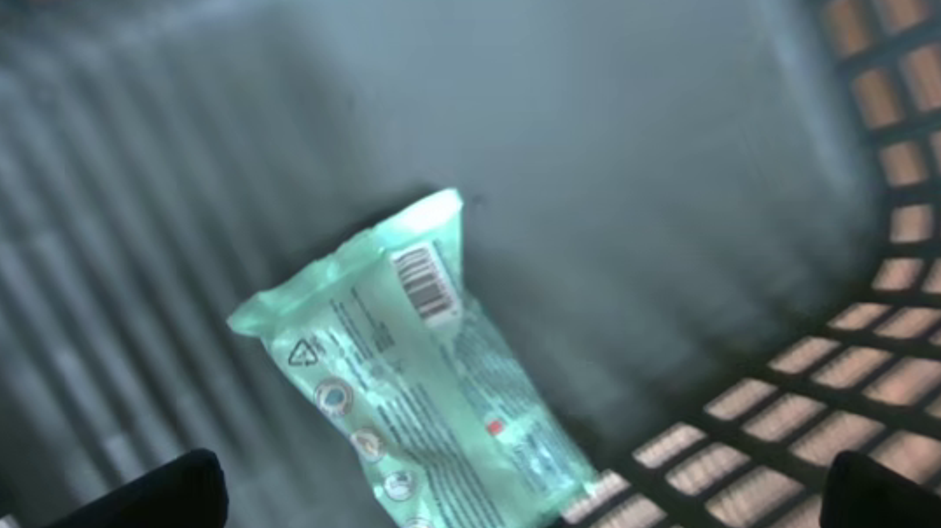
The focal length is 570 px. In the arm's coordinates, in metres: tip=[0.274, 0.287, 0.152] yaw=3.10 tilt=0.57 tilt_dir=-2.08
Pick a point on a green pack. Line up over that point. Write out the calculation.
Green pack: pixel (382, 340)
Where the gripper would land: (427, 394)
Gap right in the image ≈ -0.015 m
Gap up in the image ≈ 0.018 m
Image right, in the arm's axes = (cos(yaw), sin(yaw)) = (cos(3.10), sin(3.10)) = (-0.999, 0.042)
Image up, in the arm's axes = (-sin(yaw), cos(yaw)) = (-0.042, -0.999)
Move = gap right × image right + gap up × image up = -0.015 × (-0.999, 0.042) + 0.018 × (-0.042, -0.999) = (0.014, -0.019) m
Target = tip + move = (0.274, 0.287) + (0.014, -0.019) = (0.288, 0.268) m
Length of the move = √(0.014² + (-0.019)²) = 0.024 m
Already lined up (within 0.02 m)? 0.024 ≥ 0.02, so no
